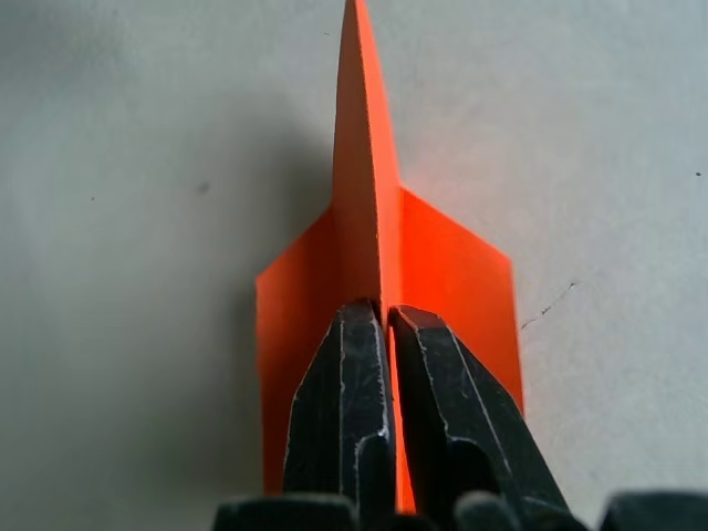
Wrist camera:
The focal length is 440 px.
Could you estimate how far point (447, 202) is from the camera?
About 14.2 cm.

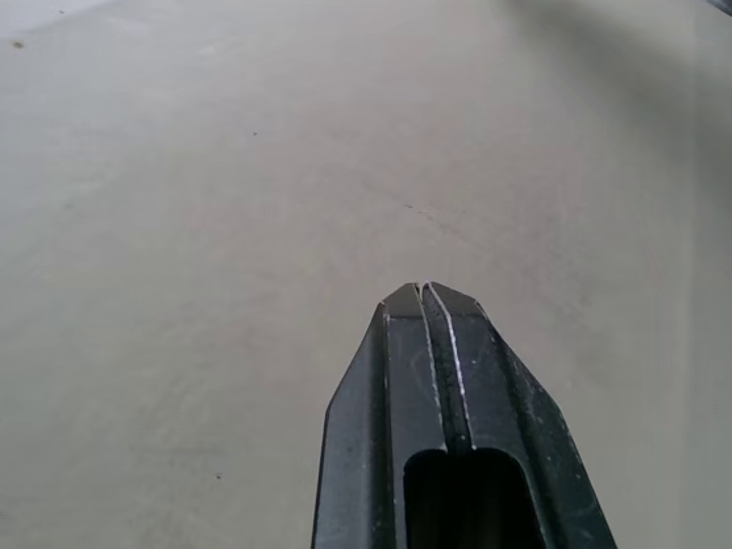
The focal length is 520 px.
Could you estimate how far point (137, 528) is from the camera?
About 12.0 cm.

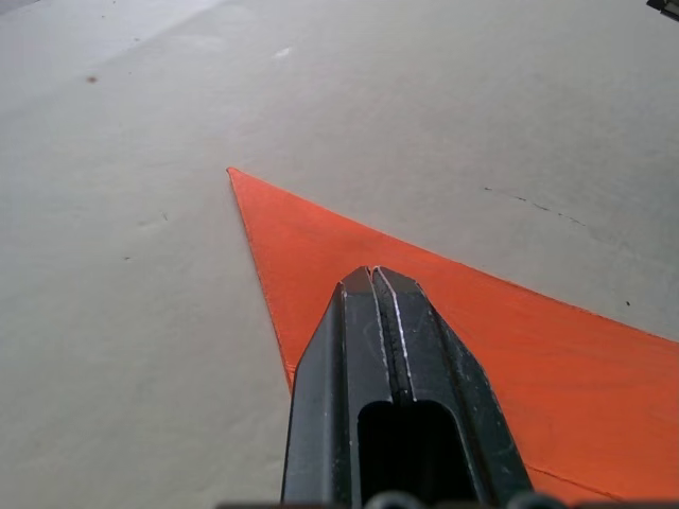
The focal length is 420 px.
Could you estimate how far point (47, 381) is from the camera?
About 9.2 cm.

